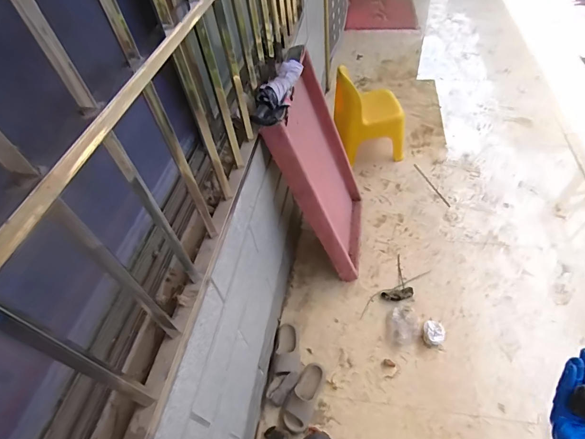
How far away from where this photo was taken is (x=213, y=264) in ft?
2.665

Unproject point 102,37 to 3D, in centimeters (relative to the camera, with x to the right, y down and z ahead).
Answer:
(-31.7, -30.5, 60.0)

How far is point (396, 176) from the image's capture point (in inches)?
80.54

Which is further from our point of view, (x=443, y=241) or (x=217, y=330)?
(x=443, y=241)

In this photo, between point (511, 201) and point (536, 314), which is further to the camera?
point (511, 201)

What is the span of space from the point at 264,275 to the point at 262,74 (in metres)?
0.677

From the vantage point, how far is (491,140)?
213.7 centimetres

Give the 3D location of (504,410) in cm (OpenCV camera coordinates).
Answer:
(76.5, 68.7, 121.9)

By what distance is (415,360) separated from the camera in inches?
56.25

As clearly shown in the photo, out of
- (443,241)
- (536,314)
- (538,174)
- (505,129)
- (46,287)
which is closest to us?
(46,287)

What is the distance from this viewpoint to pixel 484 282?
159.4 centimetres

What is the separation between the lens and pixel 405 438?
4.199 feet

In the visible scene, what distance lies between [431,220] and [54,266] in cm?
168.6

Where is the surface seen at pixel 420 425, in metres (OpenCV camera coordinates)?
(0.486, 0.781, 1.302)

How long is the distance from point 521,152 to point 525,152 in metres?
0.023

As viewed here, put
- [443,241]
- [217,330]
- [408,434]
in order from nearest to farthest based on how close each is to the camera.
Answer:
1. [217,330]
2. [408,434]
3. [443,241]

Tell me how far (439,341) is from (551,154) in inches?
55.85

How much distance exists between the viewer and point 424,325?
1.446 meters

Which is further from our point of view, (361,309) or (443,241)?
(443,241)

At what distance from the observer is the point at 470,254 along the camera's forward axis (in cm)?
168.6

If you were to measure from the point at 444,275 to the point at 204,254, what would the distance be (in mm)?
1247

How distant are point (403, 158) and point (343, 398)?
4.542 feet

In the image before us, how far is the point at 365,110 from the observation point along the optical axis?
73.93 inches
